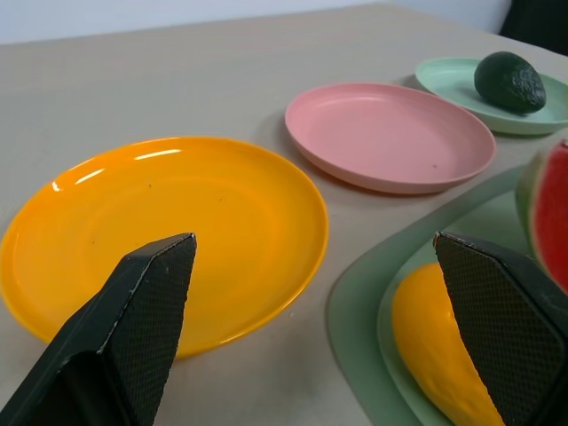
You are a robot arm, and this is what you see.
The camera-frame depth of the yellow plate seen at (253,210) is 252 millimeters.
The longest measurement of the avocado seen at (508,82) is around 83 millimeters.
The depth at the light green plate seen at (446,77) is 463 millimeters.
